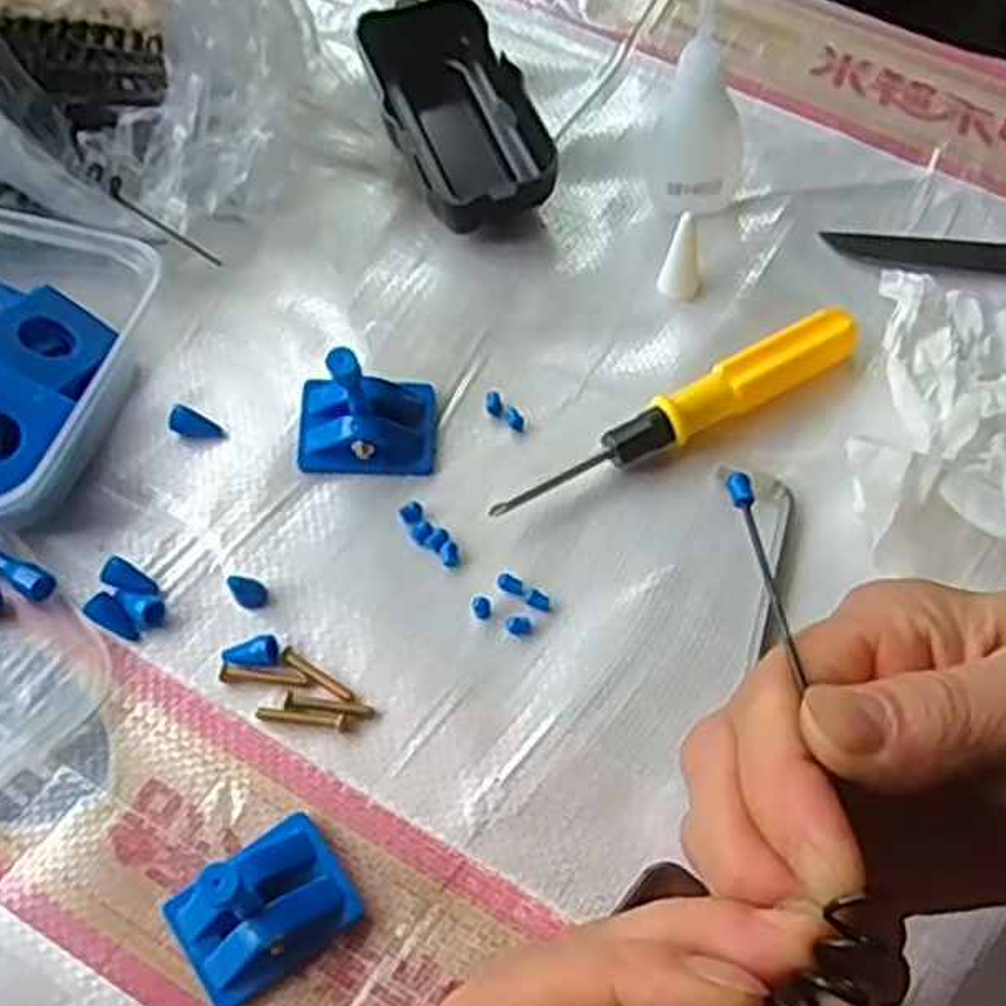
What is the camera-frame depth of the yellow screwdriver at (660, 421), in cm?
34.5
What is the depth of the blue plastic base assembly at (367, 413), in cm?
33.4
